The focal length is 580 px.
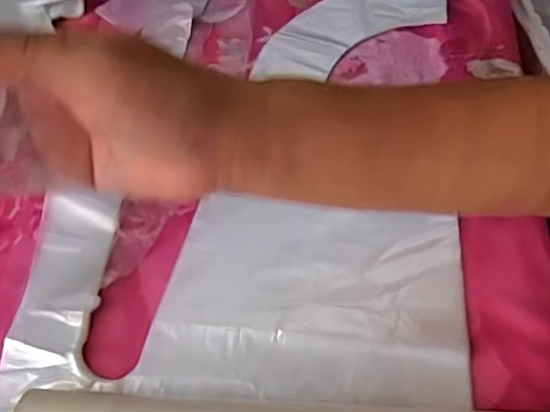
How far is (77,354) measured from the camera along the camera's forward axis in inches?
15.24

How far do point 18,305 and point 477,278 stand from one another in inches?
12.57

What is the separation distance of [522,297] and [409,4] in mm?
298

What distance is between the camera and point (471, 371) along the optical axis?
14.21 inches

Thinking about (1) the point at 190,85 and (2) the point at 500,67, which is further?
(2) the point at 500,67

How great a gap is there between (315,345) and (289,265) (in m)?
0.063

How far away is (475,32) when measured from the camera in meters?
0.517

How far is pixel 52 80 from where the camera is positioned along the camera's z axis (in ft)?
0.690

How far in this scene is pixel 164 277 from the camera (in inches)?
16.58

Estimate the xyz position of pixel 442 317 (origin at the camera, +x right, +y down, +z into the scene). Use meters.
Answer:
(0.115, 0.076, 0.384)

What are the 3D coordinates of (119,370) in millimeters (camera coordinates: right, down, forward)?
(-101, 109, 389)

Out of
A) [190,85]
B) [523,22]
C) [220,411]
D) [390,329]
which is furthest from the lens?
[523,22]

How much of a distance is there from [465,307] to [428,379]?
2.37 inches

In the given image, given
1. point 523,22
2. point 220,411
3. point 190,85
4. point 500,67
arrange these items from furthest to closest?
point 523,22, point 500,67, point 220,411, point 190,85

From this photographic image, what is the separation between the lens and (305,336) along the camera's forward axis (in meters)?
0.383

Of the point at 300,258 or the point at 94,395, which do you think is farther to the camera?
the point at 300,258

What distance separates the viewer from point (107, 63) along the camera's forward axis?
21.3 cm

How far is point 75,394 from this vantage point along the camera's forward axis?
1.147 ft

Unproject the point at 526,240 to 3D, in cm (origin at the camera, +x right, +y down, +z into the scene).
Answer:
(18.3, 2.5, 40.4)

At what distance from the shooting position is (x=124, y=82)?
0.215 m

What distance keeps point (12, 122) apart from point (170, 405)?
18.8 centimetres

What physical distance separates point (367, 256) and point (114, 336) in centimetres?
18.5

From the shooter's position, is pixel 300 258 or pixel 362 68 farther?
pixel 362 68
